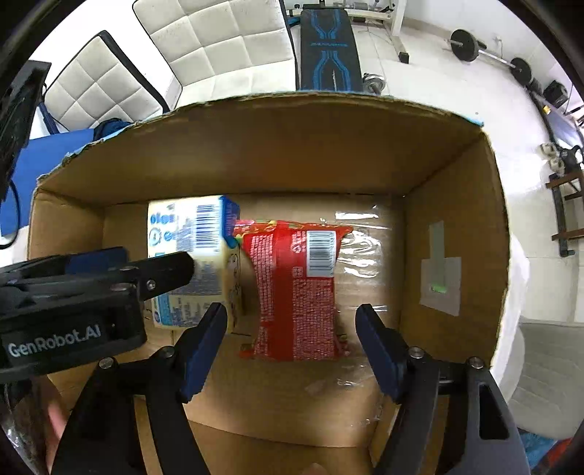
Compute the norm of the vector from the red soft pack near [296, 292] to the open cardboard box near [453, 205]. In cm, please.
10.2cm
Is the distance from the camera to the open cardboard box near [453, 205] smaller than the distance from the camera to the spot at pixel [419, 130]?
no
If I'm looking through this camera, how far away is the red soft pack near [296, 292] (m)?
0.133m
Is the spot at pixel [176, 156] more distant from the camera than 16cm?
no
